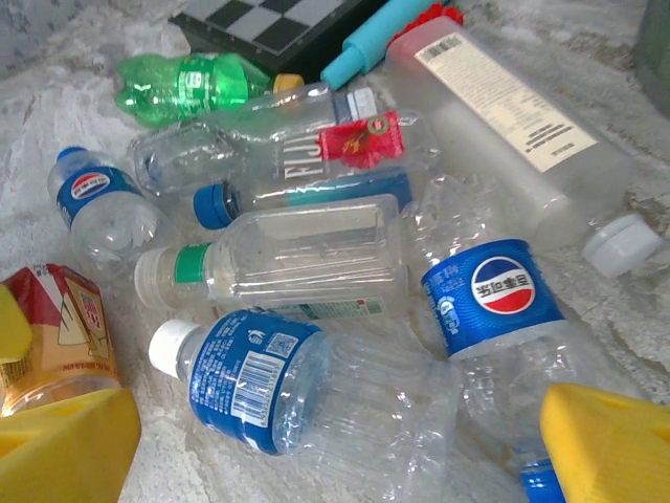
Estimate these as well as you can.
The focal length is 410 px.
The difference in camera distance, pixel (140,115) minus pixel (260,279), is 13.3cm.
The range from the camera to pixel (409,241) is 20.6cm.
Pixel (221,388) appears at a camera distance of 18.2cm.
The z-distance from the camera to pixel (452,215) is 19.6cm.
